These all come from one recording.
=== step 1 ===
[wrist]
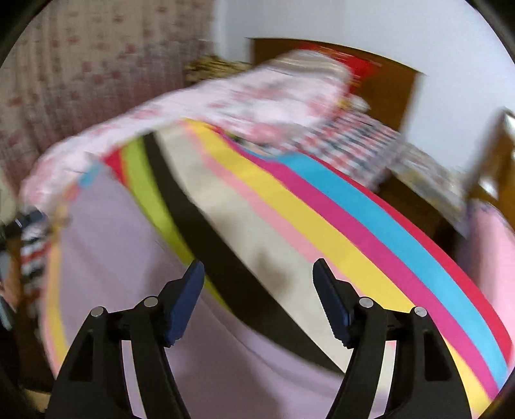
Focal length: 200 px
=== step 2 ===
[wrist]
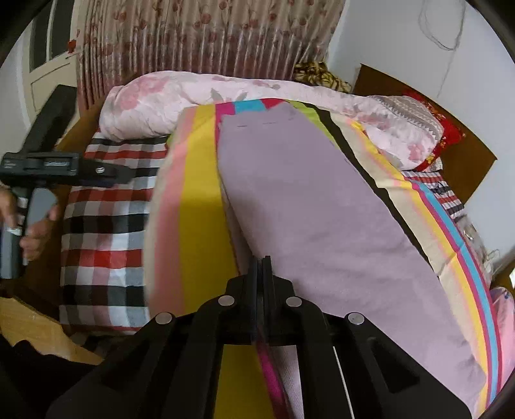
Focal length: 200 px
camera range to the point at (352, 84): 157.1 cm
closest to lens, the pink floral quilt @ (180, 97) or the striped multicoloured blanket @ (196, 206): the striped multicoloured blanket
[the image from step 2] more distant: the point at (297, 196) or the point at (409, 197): the point at (409, 197)
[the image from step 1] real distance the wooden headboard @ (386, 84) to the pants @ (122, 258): 147.3 cm
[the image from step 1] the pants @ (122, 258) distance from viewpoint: 21.9 cm
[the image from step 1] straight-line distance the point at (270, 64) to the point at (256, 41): 66.4 cm
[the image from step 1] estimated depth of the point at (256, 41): 133.8 cm
